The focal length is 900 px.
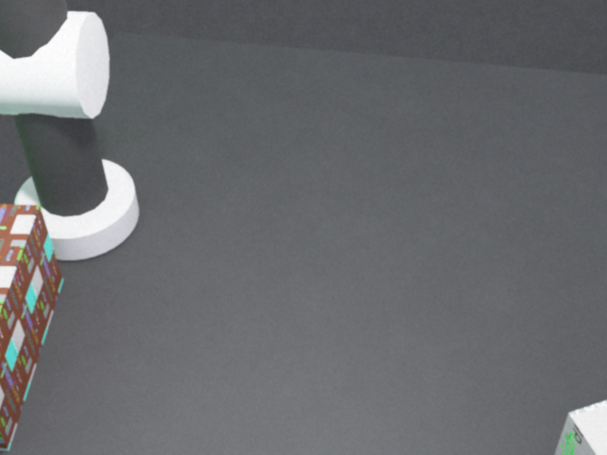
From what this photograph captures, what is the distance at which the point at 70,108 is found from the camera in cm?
68.2

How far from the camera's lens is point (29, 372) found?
0.69 m

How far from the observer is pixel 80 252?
778 mm

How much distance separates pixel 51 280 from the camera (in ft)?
2.42

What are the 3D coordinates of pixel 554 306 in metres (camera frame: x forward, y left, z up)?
(0.741, -0.206, -0.065)

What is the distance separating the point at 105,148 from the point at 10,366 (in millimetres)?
306

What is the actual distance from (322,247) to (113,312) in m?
0.19

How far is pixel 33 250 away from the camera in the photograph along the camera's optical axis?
27.40 inches

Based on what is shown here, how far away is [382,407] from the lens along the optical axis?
67.4 centimetres

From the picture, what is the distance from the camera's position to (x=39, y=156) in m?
0.73

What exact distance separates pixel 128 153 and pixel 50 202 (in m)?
0.14

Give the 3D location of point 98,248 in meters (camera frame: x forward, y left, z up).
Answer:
(0.782, 0.180, -0.019)

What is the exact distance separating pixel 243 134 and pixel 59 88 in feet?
0.89

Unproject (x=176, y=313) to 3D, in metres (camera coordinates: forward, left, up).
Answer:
(0.743, 0.106, -0.072)

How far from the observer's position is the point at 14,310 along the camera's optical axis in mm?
658

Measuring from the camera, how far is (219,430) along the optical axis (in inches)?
26.08

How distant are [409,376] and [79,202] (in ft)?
1.04
